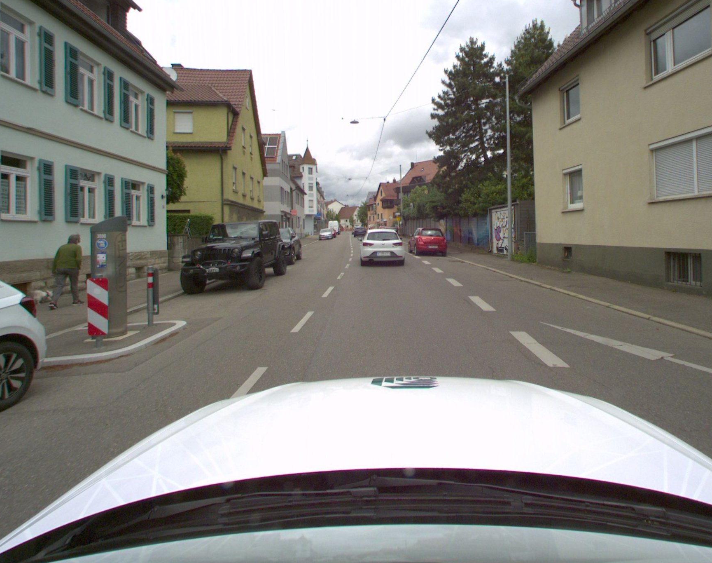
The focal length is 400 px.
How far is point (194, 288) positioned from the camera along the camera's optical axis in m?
11.1

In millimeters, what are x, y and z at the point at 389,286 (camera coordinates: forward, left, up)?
(10299, -912, -100)

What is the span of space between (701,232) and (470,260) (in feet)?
33.0

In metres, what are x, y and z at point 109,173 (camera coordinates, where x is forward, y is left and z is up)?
(12.16, 7.09, 3.15)

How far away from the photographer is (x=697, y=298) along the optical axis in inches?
301

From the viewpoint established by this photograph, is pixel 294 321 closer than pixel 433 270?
Yes

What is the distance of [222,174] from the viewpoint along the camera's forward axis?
22.5 meters

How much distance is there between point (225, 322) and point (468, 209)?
1699 cm

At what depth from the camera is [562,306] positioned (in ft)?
24.8

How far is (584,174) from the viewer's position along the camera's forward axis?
37.6 ft

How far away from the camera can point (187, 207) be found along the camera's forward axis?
2267 cm

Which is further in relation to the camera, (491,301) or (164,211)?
(164,211)

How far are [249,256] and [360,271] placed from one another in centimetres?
419

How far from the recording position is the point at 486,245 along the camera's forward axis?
21.1m

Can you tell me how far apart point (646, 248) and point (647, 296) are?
1962 millimetres

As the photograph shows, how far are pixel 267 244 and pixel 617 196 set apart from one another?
10351 mm

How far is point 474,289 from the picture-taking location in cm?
976

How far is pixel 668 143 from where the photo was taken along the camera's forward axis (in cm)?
823

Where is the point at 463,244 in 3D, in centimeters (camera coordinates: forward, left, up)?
(2512, -699, 236)

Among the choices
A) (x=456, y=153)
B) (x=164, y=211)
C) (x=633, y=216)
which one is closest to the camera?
(x=633, y=216)

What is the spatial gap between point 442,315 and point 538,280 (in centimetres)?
556

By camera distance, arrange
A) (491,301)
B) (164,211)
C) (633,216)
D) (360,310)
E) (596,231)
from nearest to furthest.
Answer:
(360,310) < (491,301) < (633,216) < (596,231) < (164,211)

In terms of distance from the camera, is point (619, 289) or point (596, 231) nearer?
point (619, 289)
